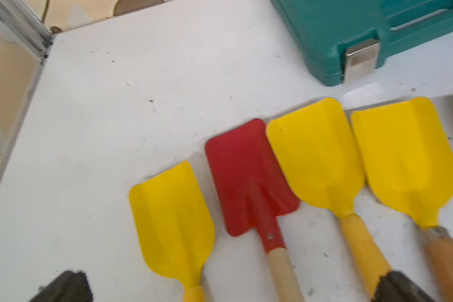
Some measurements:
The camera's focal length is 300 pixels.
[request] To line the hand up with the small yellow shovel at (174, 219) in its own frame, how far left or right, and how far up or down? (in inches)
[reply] Left: 2.0 in / down: 4.5 in
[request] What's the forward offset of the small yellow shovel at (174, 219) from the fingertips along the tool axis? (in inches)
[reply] About 5.6 in
